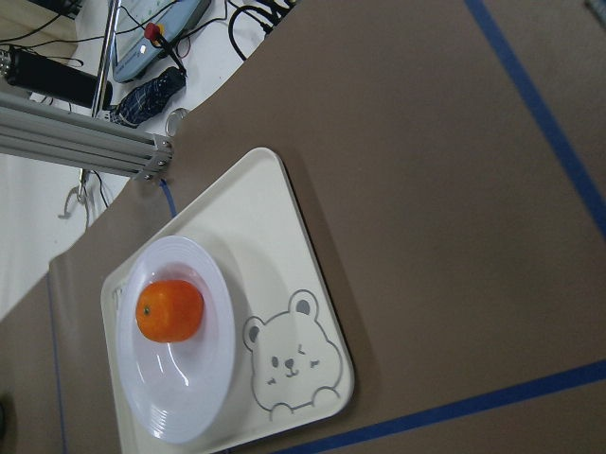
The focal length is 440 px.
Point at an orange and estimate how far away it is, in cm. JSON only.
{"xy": [169, 309], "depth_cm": 45.6}
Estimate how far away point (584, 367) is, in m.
0.26
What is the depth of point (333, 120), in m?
0.40
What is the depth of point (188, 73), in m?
0.76
